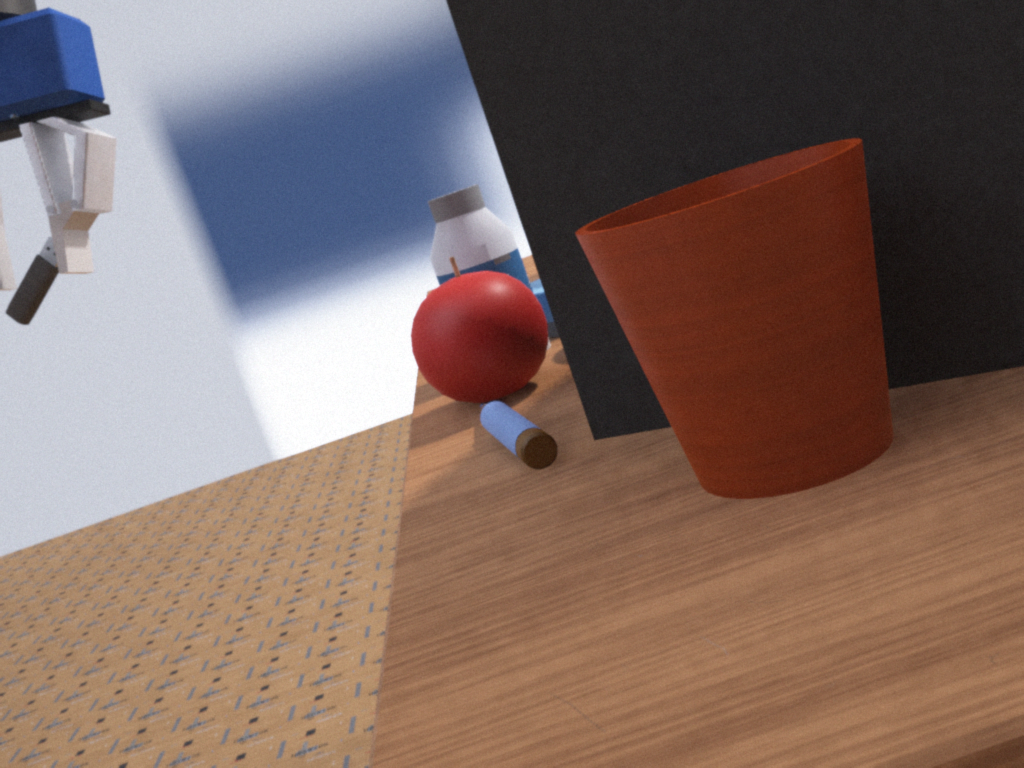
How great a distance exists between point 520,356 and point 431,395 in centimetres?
10.7

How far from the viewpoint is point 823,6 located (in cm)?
30.8

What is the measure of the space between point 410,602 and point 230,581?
3.34 meters

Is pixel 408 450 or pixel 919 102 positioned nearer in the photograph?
pixel 919 102

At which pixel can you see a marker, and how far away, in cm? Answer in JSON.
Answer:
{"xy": [519, 435], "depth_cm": 38.6}

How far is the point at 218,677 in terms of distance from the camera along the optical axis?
8.843 ft

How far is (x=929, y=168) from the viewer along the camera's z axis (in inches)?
12.18

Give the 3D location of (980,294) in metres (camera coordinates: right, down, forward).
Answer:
(0.139, -0.027, 0.315)

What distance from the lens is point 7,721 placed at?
2.90 metres

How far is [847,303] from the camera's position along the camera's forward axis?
0.883 feet

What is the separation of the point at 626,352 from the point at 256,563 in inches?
132.64

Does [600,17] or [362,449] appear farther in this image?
[362,449]

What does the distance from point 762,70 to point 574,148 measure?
68 mm

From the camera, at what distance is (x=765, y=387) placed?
0.889 feet

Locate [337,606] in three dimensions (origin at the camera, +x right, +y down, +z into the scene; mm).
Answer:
(-479, 610, 2902)

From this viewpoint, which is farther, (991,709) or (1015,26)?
(1015,26)

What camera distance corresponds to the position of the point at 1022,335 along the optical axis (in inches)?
12.33

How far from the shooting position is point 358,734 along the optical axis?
2146 millimetres
